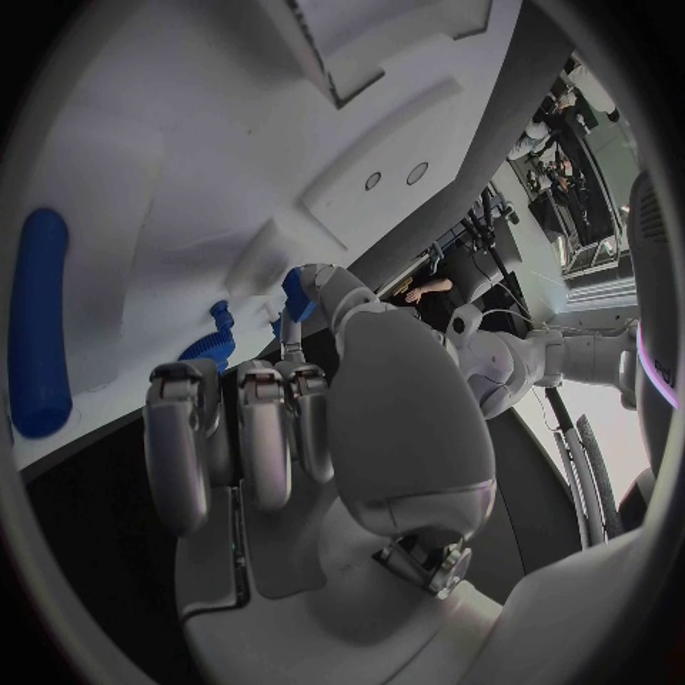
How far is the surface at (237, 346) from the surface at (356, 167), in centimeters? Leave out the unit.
19.1
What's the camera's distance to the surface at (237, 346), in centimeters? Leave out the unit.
20.7
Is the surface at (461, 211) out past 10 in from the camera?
Yes.
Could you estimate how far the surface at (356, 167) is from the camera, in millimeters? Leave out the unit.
86
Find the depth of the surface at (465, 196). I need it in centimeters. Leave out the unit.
30.4
